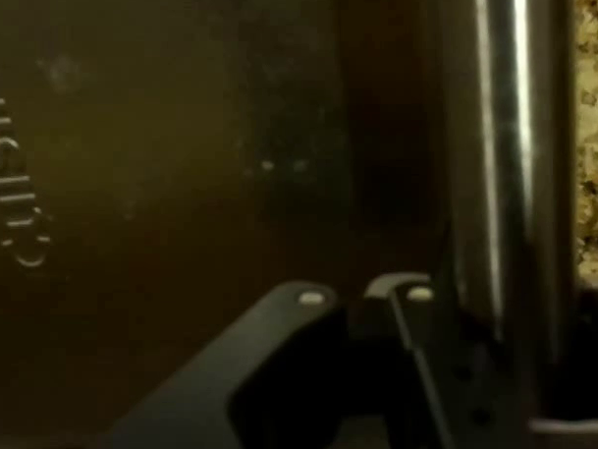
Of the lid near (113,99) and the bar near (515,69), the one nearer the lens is the bar.
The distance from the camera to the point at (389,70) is 161 mm.
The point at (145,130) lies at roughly 171 mm from the camera.
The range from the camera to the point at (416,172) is 171 mm.
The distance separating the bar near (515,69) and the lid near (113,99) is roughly 99 mm.
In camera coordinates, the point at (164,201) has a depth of 178 mm.
